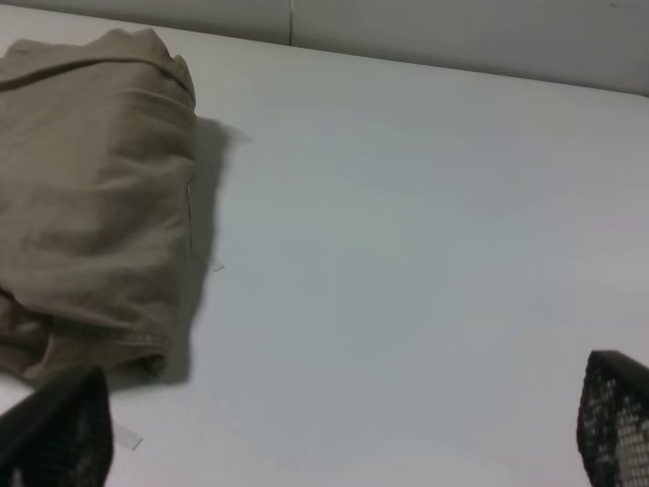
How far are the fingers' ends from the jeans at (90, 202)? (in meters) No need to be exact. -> 0.31 m
